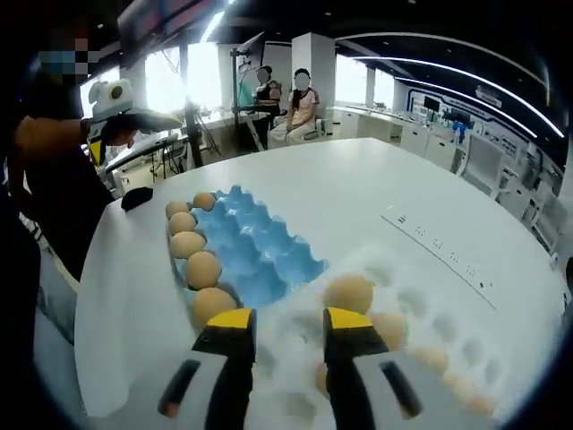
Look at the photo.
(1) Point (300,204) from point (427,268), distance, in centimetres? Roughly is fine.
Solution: Somewhere around 24 centimetres.
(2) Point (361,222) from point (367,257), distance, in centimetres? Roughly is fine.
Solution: Somewhere around 11 centimetres.
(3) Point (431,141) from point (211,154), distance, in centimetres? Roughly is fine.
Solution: Somewhere around 294 centimetres.
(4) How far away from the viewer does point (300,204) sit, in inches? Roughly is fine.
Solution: Around 13 inches.
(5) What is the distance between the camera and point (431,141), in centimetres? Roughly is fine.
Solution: I'd estimate 165 centimetres.
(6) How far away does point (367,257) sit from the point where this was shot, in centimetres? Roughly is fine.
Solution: Maybe 19 centimetres.
